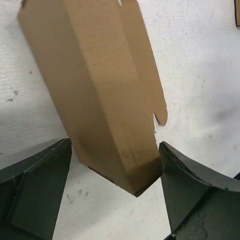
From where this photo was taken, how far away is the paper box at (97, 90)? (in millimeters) 103 mm
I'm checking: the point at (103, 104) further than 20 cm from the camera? no
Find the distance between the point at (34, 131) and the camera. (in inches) 6.2 in
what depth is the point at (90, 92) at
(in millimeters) 108 mm
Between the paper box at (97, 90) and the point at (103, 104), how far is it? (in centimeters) 0.8 cm
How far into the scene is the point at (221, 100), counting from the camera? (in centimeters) 34.1 cm
